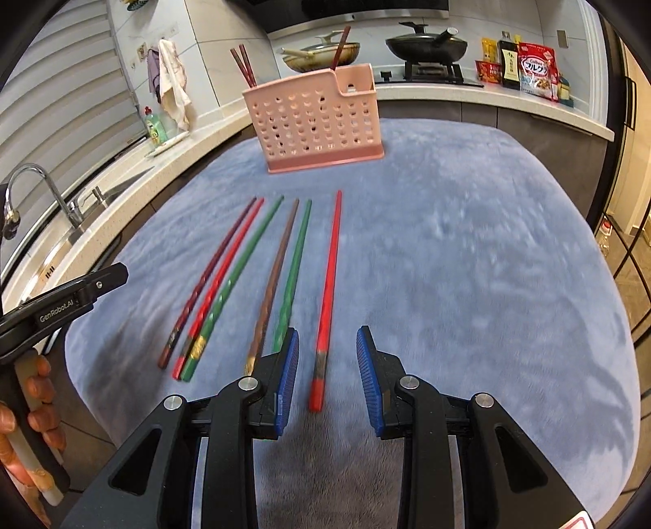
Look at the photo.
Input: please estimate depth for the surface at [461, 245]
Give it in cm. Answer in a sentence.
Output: The estimated depth of the surface at [461, 245] from the camera is 20.0 cm.
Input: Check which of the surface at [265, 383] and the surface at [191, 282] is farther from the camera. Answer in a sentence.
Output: Comparing the surface at [191, 282] and the surface at [265, 383], the more distant object is the surface at [191, 282].
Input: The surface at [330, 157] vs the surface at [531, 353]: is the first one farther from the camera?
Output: yes
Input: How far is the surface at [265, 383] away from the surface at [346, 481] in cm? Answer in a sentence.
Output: Between the surface at [265, 383] and the surface at [346, 481], the distance is 8.7 cm.
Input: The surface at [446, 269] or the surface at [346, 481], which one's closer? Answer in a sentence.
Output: Between the surface at [346, 481] and the surface at [446, 269], the one closer to the camera is the surface at [346, 481].
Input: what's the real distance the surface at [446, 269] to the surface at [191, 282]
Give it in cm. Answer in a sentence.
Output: Measured in 3D, the distance from the surface at [446, 269] to the surface at [191, 282] is 24.5 cm.
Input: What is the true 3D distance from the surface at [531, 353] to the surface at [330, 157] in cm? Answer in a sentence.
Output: The distance separating the surface at [531, 353] and the surface at [330, 157] is roughly 34.6 cm.
